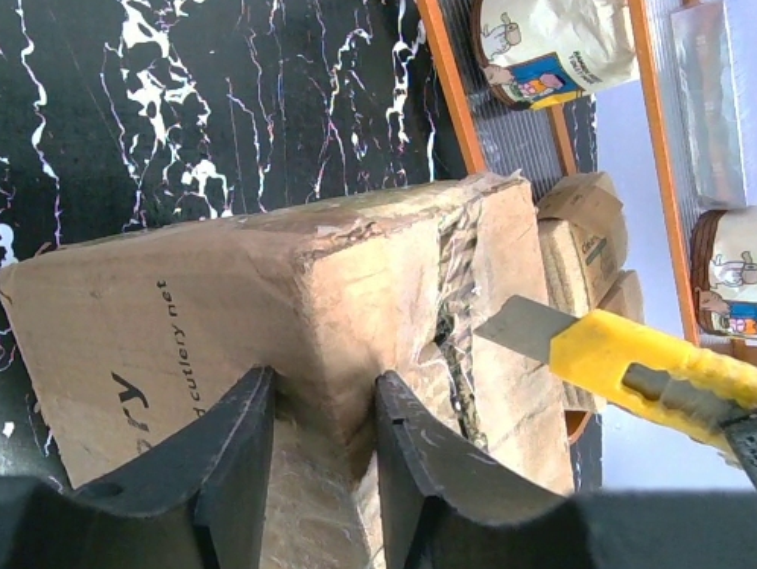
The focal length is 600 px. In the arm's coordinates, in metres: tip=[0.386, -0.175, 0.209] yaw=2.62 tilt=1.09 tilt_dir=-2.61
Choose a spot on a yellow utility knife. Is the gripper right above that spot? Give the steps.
Yellow utility knife: at (683, 387)
Going straight down, the gripper lands at: (321, 382)
Offset right in the image ~ 0.045 m
Offset up in the image ~ 0.002 m
Image right, in the arm's axes = (cos(yaw), sin(yaw)) = (cos(2.62), sin(2.62)) = (-0.867, 0.498)
Image up, in the arm's axes = (-sin(yaw), cos(yaw)) = (-0.498, -0.867)
Move = offset right * image right + offset up * image up = 0.045 * (-0.867, 0.498) + 0.002 * (-0.498, -0.867) = (-0.040, 0.021) m
Goal = tip + move = (0.386, -0.175) + (-0.040, 0.021) = (0.346, -0.154) m
Length of the move = sqrt((-0.040)**2 + 0.021**2) = 0.045 m
Lined up (within 0.02 m)? 0.045 >= 0.02, so no
